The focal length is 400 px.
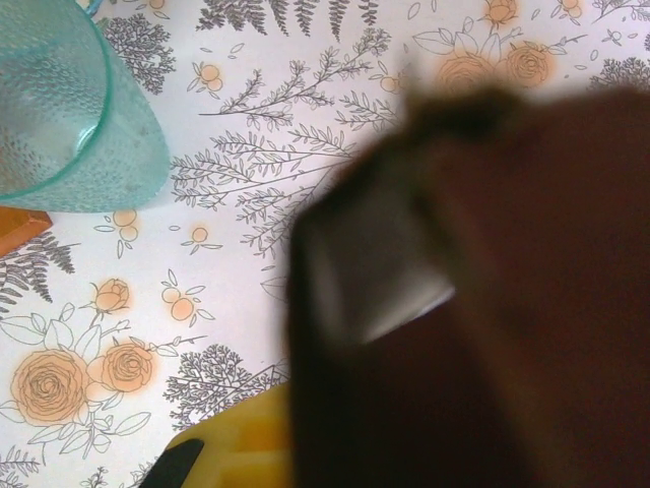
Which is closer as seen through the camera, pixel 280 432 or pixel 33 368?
pixel 280 432

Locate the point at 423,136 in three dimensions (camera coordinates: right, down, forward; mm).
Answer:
(56, -63, 232)

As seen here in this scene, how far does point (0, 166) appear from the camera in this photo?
0.552ft

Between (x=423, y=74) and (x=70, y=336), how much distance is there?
0.251 metres

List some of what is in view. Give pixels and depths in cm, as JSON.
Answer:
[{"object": "teal cup", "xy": [61, 102], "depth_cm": 19.4}]

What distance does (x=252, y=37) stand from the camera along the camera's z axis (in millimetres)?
233

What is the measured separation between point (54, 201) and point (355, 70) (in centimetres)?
17.3

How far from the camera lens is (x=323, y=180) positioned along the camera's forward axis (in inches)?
9.03

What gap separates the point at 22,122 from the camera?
0.183 metres

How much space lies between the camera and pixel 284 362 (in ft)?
0.725

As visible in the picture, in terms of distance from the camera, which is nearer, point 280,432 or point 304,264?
point 280,432

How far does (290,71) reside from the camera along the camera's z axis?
23.3 centimetres

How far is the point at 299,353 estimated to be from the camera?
21.8 cm

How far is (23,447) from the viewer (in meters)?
0.209

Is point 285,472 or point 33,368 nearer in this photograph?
point 285,472

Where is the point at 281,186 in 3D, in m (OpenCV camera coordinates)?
(-0.027, -0.033, 0.228)

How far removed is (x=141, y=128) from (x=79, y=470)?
0.185 meters

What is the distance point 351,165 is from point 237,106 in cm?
7.5
